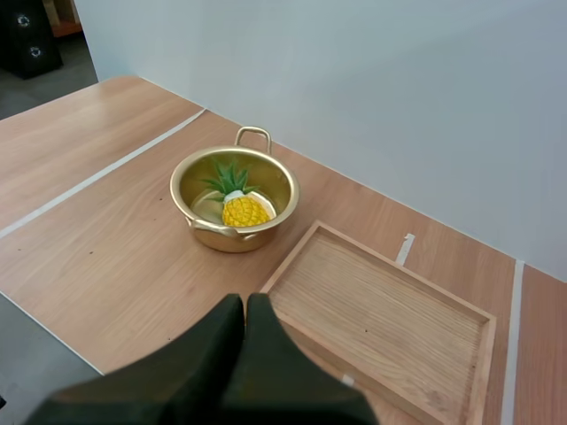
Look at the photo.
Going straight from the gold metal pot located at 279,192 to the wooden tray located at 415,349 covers 269mm.
